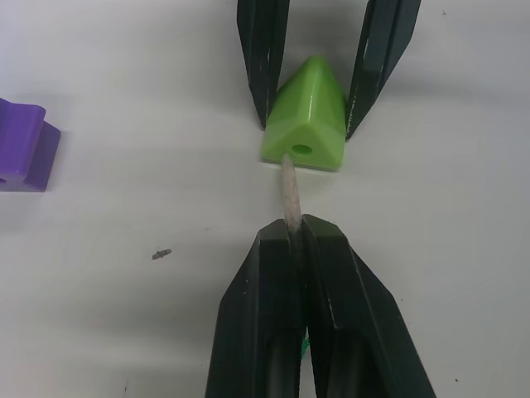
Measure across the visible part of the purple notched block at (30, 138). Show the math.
Real size ≈ 3.3 cm
Edges: (30, 104), (30, 191)
Apparent size = 191 − 104 = 87 px
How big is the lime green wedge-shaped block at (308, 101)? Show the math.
Real size ≈ 3.9 cm
Edges: (300, 165), (315, 56)
Apparent size = √((315 − 300)² + (165 − 56)²) = 110 px
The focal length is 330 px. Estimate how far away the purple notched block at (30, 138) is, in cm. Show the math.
Distance from the camera = focal length × real size ÷ apparent size = 330 × 3.3 ÷ 87 = 12.5 cm
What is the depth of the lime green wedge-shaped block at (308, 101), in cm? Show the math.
Distance from the camera = focal length × real size ÷ apparent size = 330 × 3.9 ÷ 110 = 11.7 cm
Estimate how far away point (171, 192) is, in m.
0.127
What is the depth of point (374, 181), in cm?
12.3
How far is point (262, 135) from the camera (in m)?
0.133
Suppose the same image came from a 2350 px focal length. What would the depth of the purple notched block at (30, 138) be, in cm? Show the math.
Distance from the camera = focal length × real size ÷ apparent size = 2350 × 3.3 ÷ 87 = 89.1 cm
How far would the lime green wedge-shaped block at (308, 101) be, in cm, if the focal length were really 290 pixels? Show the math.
Distance from the camera = focal length × real size ÷ apparent size = 290 × 3.9 ÷ 110 = 10.3 cm
